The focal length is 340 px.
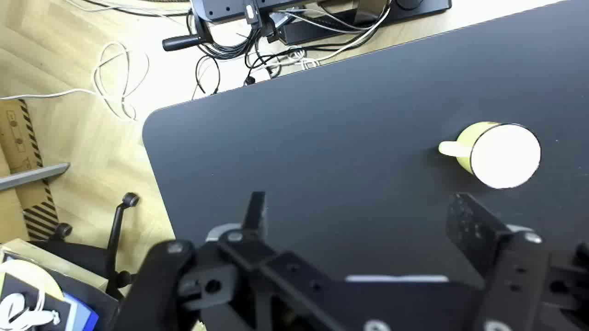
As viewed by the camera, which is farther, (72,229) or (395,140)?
(72,229)

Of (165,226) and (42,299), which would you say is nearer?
(42,299)

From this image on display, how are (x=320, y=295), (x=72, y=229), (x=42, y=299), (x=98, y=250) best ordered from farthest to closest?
(x=72, y=229) → (x=98, y=250) → (x=42, y=299) → (x=320, y=295)

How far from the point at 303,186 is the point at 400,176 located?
0.17 m

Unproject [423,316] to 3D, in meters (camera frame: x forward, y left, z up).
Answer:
(0.083, -0.031, -0.037)

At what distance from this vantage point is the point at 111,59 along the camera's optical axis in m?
1.62

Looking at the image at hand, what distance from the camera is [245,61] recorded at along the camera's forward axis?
1496 mm

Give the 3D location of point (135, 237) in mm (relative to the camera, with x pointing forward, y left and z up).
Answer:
(1826, 872, -384)

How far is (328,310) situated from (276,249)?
60.3 centimetres

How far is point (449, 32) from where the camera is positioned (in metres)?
0.54

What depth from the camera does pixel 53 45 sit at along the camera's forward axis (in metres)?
1.64

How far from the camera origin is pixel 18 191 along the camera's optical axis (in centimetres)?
167.2

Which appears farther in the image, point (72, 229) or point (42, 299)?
point (72, 229)

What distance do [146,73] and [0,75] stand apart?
0.79 meters

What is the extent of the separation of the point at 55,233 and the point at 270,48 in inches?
58.96

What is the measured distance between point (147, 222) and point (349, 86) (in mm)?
1569

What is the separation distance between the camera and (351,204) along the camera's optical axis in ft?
2.03

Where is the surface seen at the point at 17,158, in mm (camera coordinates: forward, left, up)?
(1684, 1388, 41)

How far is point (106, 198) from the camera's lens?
1.80 m

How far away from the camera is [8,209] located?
1.58 m

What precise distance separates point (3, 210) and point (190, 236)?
142.1 cm

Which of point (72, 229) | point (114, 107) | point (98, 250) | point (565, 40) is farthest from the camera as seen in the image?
point (72, 229)

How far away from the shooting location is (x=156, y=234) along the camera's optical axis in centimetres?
180.7
